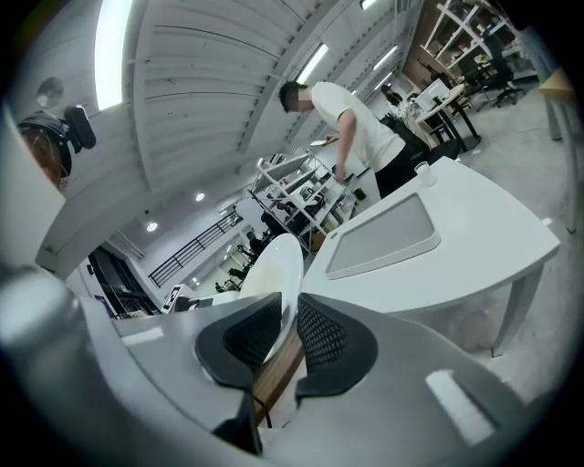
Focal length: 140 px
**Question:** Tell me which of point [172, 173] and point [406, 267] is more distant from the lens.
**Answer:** point [172, 173]

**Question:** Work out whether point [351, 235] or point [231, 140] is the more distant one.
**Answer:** point [231, 140]

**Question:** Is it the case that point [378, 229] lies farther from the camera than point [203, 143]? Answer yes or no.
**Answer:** no

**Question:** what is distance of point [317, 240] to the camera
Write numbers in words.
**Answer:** two hundred fourteen centimetres

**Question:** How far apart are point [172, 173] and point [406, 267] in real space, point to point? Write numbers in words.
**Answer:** two hundred fifty-five centimetres

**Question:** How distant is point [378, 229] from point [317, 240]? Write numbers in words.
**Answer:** one hundred seventy-five centimetres

